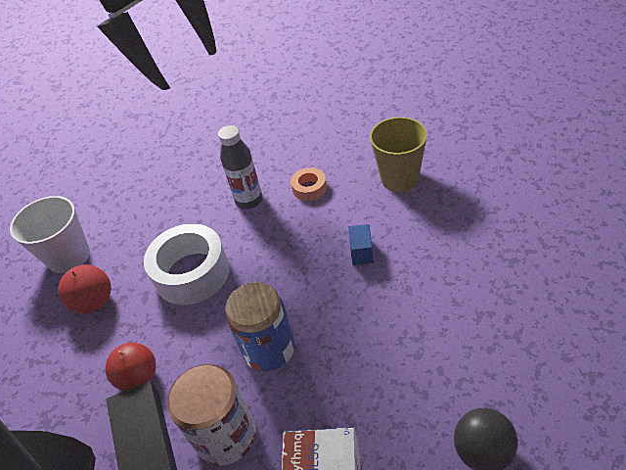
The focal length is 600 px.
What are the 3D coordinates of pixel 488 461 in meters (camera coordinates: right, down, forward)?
(0.179, 0.231, 0.603)

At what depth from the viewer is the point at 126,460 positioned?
68.0 cm

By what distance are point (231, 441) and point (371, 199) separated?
0.438 metres

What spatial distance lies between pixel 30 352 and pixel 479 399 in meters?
0.598

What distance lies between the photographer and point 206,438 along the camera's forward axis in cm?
62.9

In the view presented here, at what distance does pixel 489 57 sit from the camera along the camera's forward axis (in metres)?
1.146

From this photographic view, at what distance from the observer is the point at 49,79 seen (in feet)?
4.245

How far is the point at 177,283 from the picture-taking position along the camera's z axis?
81.7 cm

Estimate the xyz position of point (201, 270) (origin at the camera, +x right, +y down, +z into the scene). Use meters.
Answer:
(-0.151, 0.049, 0.826)

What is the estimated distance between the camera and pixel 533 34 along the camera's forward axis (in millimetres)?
1177

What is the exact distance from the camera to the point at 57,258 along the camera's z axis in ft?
2.911

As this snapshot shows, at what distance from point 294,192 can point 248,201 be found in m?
0.074

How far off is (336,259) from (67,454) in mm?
458

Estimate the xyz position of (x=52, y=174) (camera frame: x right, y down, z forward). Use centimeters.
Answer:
(-46.1, -10.6, 108.2)

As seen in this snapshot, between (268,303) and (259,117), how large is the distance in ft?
1.666

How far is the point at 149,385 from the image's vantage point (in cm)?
73.9

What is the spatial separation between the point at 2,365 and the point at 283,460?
1.748ft

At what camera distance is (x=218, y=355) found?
31.07 inches
